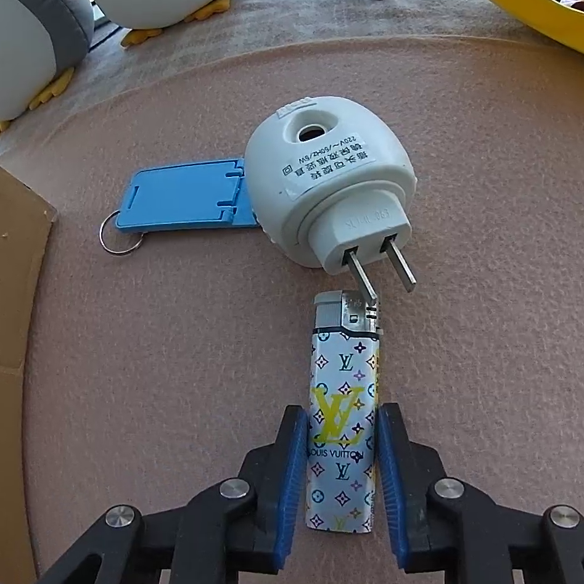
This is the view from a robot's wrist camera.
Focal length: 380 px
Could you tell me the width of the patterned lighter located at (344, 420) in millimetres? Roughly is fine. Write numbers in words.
twenty-two millimetres
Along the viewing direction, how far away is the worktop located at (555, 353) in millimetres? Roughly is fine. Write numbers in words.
one hundred twenty-one millimetres
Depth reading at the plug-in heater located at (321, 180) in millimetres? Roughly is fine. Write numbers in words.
ninety-four millimetres
